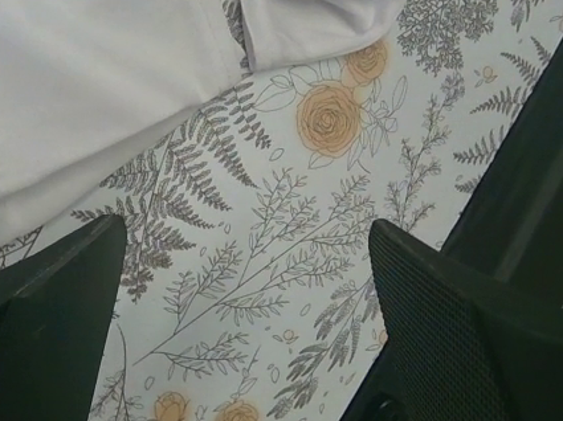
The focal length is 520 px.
Operator: What is the remaining forward travel for the fingers to reach the plain white soft cloth t-shirt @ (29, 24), in millimetres?
Robot: Along where the gripper points, the separation between its tips and the plain white soft cloth t-shirt is 97 mm.
Operator: Lateral shift needed to align the end effector with the plain white soft cloth t-shirt, in millimetres?
Robot: With respect to the gripper tips, the lateral displacement of the plain white soft cloth t-shirt is 88 mm left.
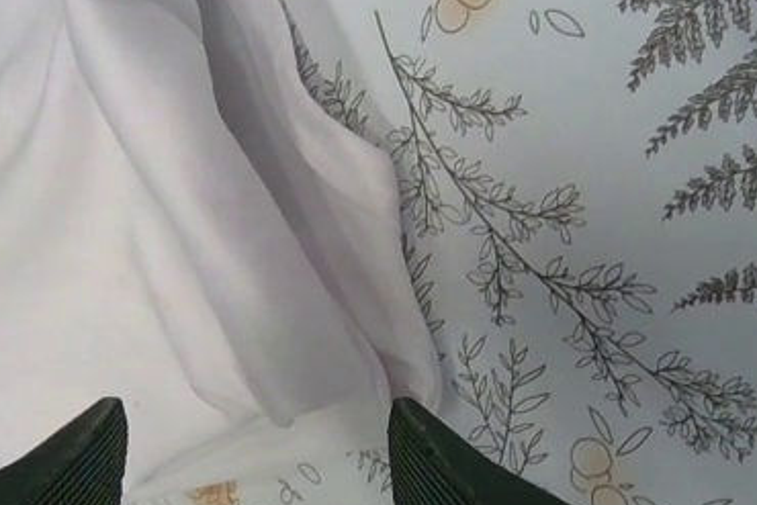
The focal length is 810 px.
Operator: What is the remaining forward travel for the fingers to reach the plain white soft cloth t-shirt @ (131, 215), in millimetres?
Robot: Along where the gripper points, the separation between its tips and the plain white soft cloth t-shirt is 85 mm.
Operator: Lateral shift needed to align the end effector with the plain white soft cloth t-shirt, in millimetres?
Robot: With respect to the gripper tips, the lateral displacement of the plain white soft cloth t-shirt is 36 mm left.
